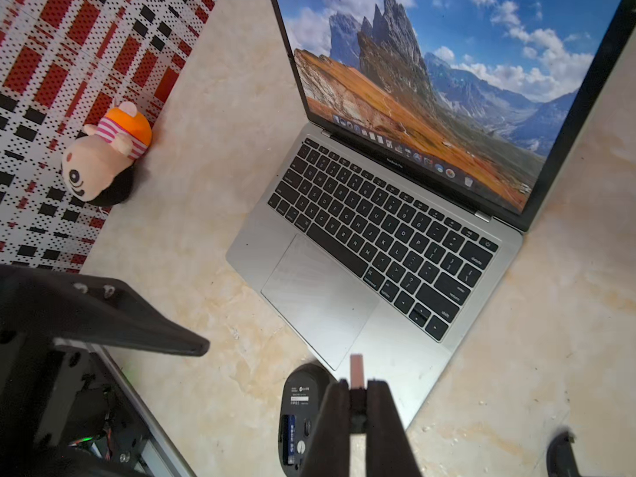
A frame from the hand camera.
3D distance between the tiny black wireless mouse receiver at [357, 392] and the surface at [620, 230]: 0.270 m
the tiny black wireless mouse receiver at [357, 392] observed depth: 0.088 m
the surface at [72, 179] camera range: 0.541 m
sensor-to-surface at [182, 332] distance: 0.161 m
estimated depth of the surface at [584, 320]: 0.209 m
